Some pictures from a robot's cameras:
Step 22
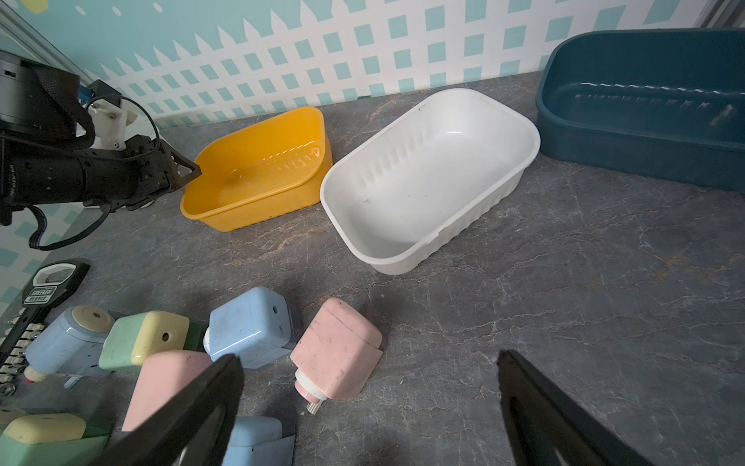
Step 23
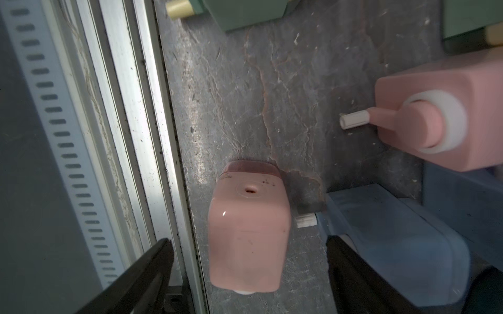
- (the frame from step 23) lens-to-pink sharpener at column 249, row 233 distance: 0.106 metres
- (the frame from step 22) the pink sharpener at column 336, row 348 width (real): 0.077 metres
